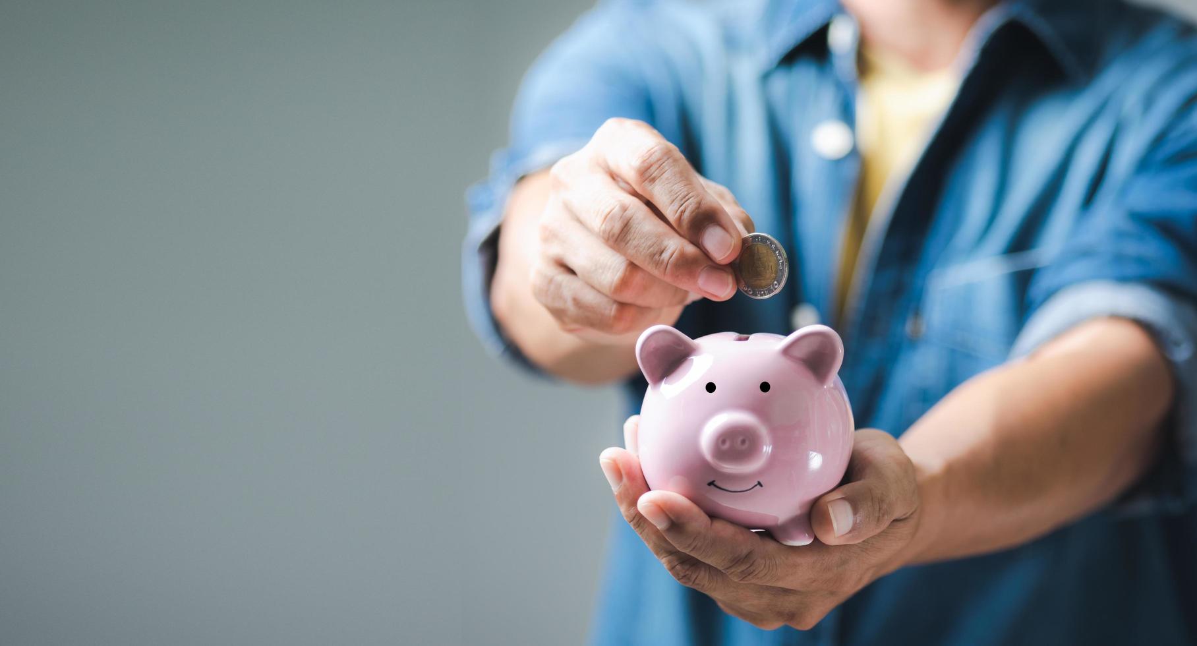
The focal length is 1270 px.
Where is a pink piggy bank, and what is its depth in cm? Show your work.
Location: (745, 424)
Opposite edges: (637, 359), (843, 476)
Apparent size = √((843 − 637)² + (476 − 359)²) = 237 px
True size ≈ 9.5 cm
Depth = focal length × true size ÷ apparent size = 1270 × 9.5 ÷ 237 = 50.9 cm
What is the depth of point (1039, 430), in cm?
66.3
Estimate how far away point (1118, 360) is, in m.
0.697
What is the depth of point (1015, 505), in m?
0.653
